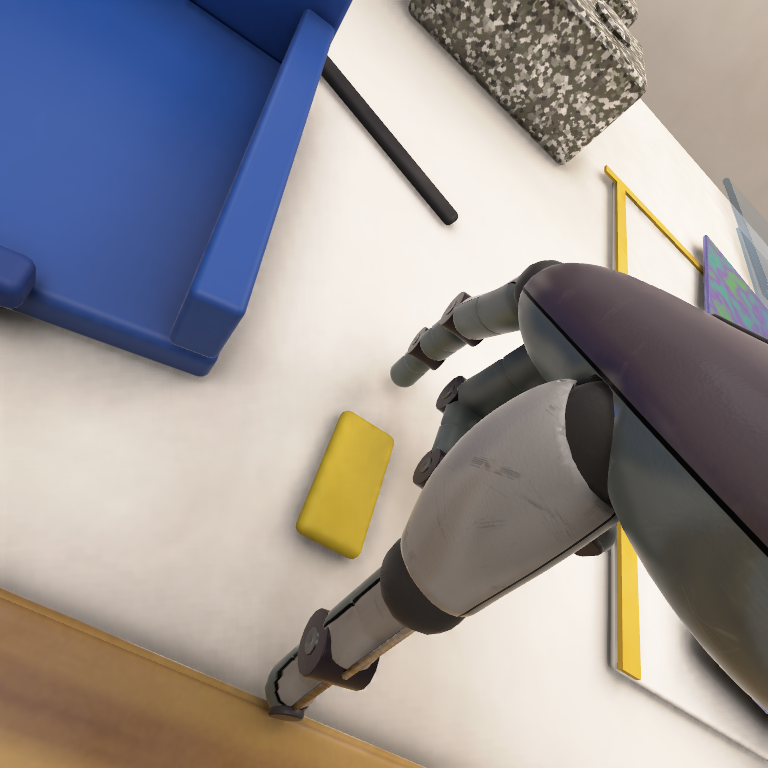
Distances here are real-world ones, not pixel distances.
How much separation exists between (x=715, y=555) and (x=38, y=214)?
0.673 feet

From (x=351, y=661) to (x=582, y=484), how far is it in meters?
0.08

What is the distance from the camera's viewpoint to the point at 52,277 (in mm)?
156

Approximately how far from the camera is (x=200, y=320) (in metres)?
0.15

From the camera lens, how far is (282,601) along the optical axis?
0.566ft

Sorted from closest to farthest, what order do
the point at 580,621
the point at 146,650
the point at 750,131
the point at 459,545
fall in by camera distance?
the point at 459,545 → the point at 146,650 → the point at 580,621 → the point at 750,131

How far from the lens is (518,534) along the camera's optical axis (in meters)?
0.08

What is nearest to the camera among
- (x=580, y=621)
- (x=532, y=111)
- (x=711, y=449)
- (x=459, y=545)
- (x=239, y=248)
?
(x=711, y=449)

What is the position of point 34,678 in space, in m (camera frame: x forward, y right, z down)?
(0.116, -0.086, 0.072)

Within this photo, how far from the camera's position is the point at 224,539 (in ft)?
0.56

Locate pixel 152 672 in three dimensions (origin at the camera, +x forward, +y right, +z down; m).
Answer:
(0.129, -0.063, 0.079)

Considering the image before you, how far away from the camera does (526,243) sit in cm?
39.2

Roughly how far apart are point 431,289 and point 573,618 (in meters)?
0.20

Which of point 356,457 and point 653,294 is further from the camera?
point 356,457

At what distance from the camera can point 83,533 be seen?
14.8 centimetres

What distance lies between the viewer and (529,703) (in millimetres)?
214

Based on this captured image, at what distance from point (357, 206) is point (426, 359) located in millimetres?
132

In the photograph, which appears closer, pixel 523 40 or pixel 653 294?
pixel 653 294

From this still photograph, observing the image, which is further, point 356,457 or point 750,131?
point 750,131

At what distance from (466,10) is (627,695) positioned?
537mm

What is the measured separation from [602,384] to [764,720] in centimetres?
36.6

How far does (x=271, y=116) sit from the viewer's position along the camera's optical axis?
0.640 ft

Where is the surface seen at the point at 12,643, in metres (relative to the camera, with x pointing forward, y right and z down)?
(0.116, -0.092, 0.064)
